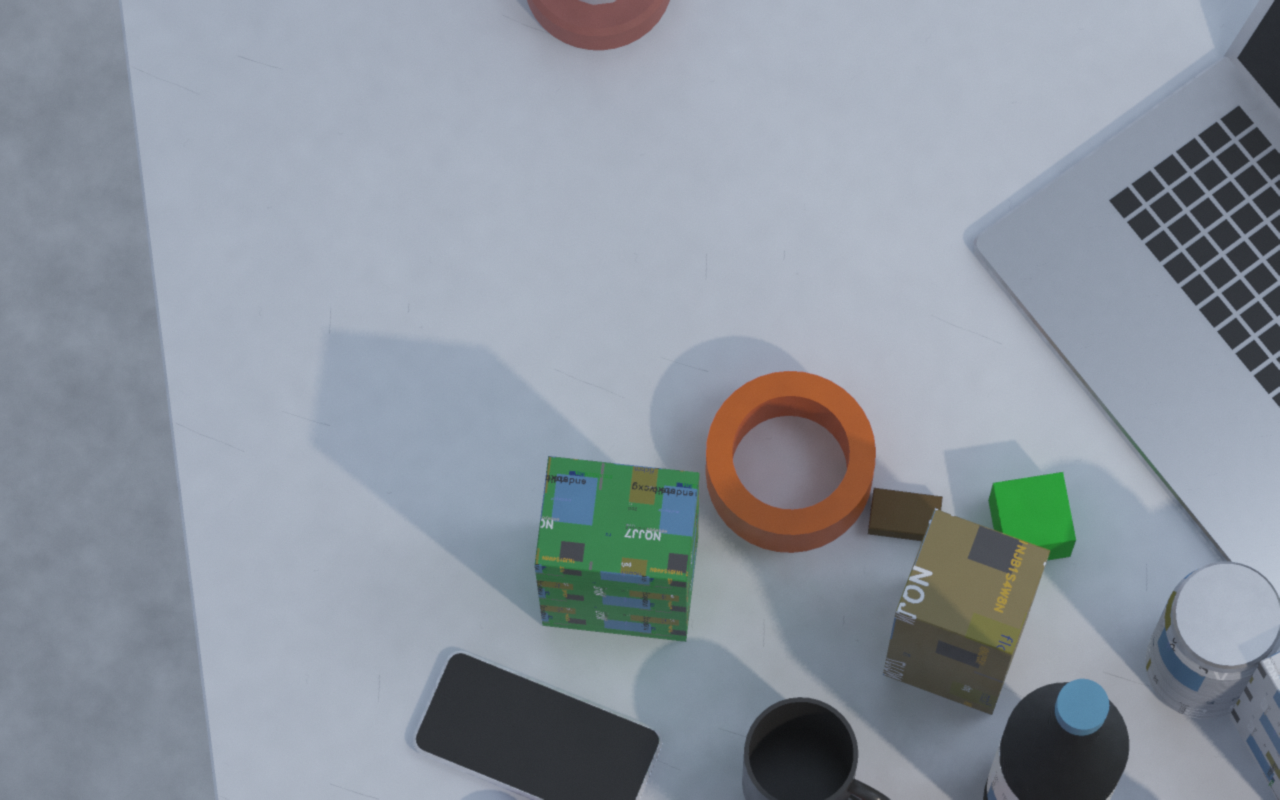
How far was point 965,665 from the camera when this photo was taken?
9.011ft

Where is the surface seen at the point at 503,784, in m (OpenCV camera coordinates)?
(-0.088, 0.247, 2.831)

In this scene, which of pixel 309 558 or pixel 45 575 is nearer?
pixel 309 558

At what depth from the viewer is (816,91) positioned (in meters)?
2.967

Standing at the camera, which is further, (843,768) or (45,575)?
(45,575)

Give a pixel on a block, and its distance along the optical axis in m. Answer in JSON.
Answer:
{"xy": [901, 513], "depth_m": 2.868}

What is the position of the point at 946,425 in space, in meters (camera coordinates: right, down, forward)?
(0.202, 0.017, 2.902)

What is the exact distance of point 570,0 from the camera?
2.949m

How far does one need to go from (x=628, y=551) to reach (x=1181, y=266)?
18.03 inches

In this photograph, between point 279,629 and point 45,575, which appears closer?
point 279,629

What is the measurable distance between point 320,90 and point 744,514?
1.381ft

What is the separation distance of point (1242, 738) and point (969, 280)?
35.4cm

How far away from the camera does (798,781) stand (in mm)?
2834

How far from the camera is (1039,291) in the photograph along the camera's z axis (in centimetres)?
291.4

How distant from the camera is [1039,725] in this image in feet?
8.576

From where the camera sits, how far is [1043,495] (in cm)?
284.1

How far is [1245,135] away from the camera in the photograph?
294.2 centimetres

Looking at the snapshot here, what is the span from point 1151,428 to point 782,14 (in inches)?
14.93
